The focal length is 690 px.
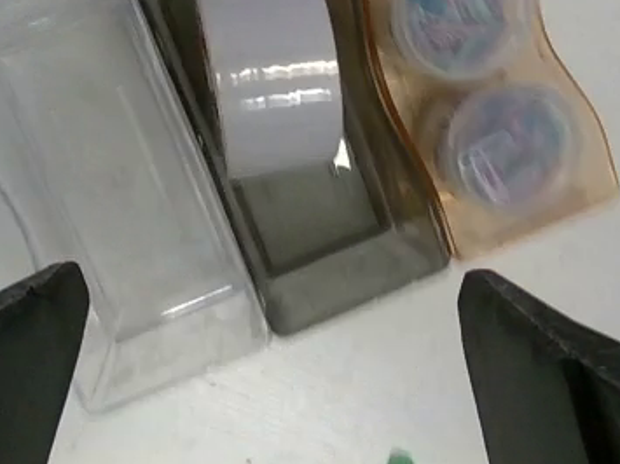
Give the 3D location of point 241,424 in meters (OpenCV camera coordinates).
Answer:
(-0.035, 0.099, 0.356)

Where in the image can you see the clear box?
[46, 129]

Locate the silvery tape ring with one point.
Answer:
(264, 95)

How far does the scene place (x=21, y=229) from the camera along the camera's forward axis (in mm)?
317

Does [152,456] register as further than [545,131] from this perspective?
Yes

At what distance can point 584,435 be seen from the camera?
8.7 centimetres

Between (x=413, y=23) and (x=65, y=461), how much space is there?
0.267m

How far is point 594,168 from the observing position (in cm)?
29.4

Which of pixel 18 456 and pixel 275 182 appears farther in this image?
pixel 275 182

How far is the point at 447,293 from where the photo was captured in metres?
0.362

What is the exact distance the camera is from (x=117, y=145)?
1.038ft

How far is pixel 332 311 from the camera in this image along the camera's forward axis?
11.19 inches

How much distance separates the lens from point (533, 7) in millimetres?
289

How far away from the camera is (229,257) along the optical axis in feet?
1.104

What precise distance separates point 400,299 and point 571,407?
26.8 cm

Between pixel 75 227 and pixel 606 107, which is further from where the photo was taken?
pixel 606 107

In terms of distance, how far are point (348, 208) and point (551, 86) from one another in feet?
0.359

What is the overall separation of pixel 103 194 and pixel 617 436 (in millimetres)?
278

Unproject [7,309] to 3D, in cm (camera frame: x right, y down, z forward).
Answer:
(-5.1, 1.3, 11.4)
